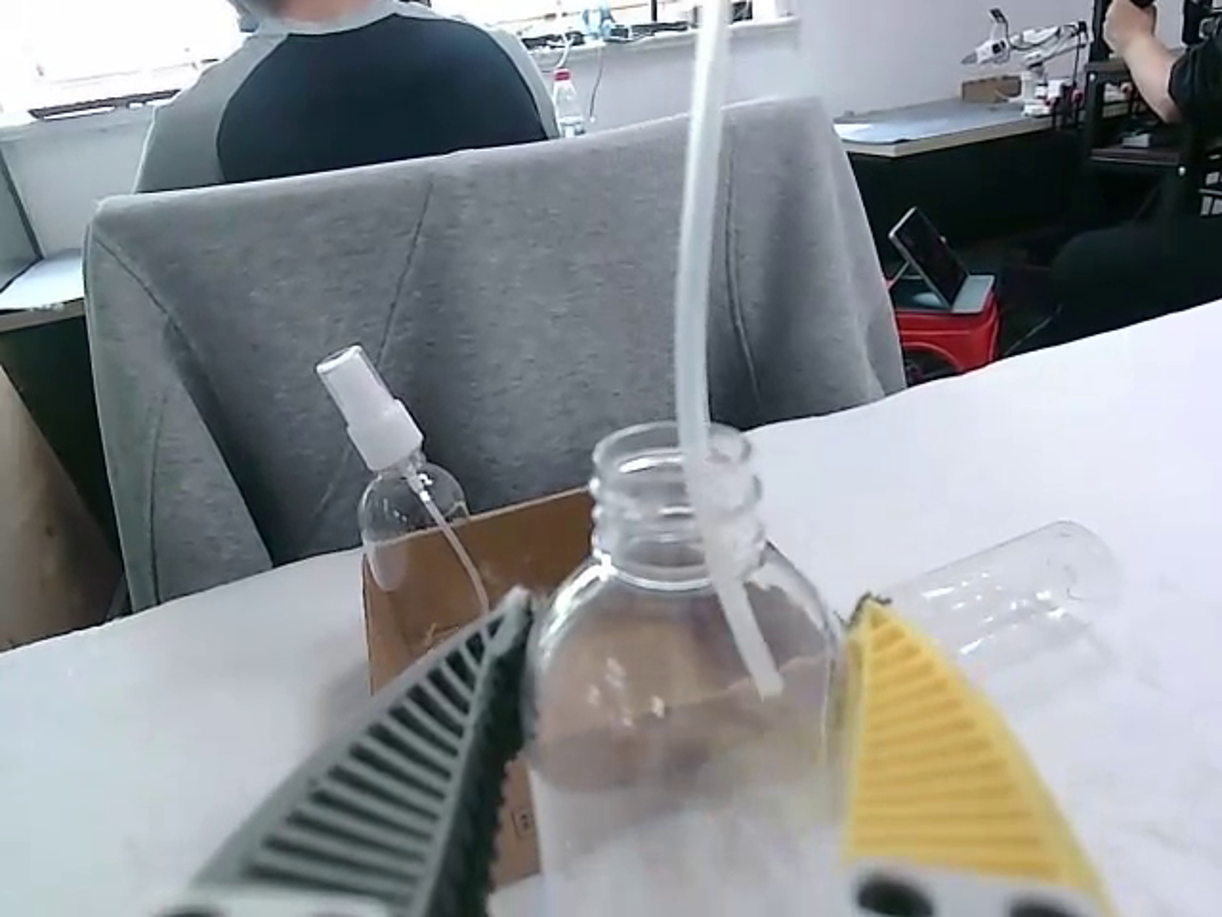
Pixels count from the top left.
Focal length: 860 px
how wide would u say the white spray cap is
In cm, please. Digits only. 1.9
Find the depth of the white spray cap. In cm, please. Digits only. 32.3
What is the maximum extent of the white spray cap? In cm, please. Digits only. 4.6
